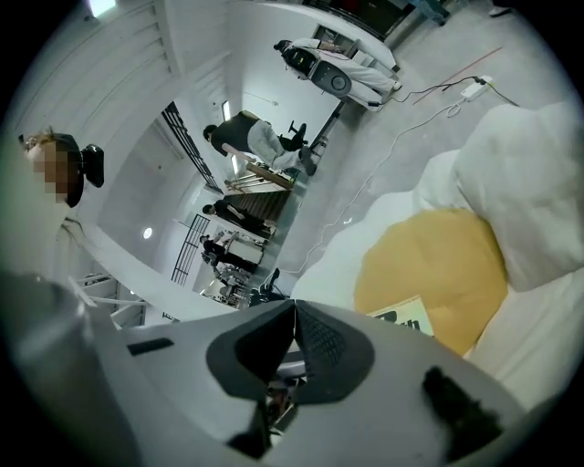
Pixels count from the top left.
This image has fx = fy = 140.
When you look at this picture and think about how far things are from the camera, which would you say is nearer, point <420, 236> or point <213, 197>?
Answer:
point <420, 236>
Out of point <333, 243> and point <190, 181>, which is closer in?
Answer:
point <333, 243>
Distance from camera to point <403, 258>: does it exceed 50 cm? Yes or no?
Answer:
No
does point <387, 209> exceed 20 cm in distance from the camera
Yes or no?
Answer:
Yes
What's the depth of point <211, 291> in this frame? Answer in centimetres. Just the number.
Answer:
601.3
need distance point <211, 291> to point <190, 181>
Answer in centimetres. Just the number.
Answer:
595.3
